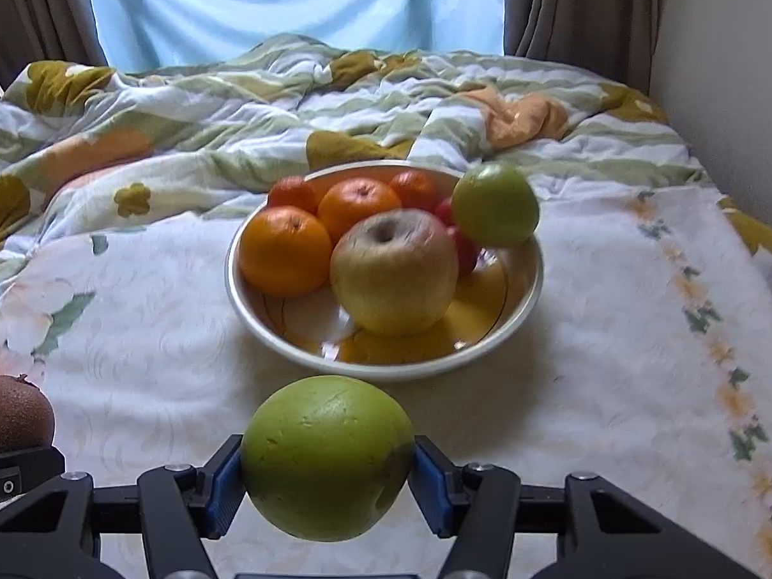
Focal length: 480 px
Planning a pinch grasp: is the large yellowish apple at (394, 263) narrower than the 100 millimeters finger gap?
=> yes
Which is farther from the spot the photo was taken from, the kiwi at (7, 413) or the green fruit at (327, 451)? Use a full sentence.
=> Measured from the camera, the farther of the kiwi at (7, 413) and the green fruit at (327, 451) is the kiwi.
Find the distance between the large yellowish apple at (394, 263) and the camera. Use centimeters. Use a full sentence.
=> Seen from the camera, the large yellowish apple at (394, 263) lies at a depth of 23.2 centimeters.
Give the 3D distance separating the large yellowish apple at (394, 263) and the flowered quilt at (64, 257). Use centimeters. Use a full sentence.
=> The actual distance between the large yellowish apple at (394, 263) and the flowered quilt at (64, 257) is close to 30.7 centimeters.
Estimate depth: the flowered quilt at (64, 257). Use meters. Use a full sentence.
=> The flowered quilt at (64, 257) appears at a camera distance of 0.379 meters.
